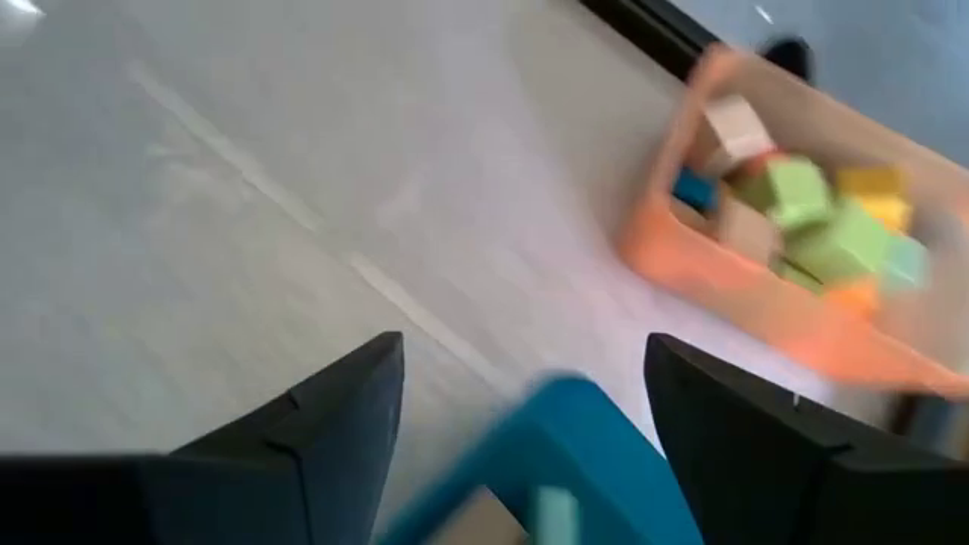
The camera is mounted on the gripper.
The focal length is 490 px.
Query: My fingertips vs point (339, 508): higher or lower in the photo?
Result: Higher
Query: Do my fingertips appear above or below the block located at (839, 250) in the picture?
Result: Below
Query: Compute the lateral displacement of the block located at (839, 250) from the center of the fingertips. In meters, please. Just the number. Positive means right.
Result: +0.175
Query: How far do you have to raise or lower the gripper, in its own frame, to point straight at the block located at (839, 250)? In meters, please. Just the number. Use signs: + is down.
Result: +0.024
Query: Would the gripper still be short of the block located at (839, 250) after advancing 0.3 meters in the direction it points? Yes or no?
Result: No
